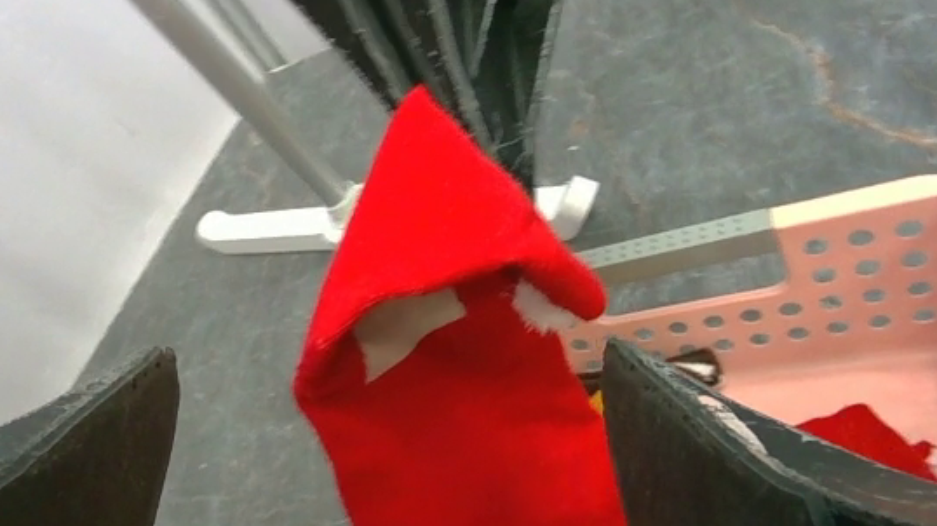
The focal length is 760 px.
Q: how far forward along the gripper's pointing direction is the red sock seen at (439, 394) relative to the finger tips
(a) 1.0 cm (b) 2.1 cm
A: (a)
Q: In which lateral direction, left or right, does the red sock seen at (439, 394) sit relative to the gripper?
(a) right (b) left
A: (a)
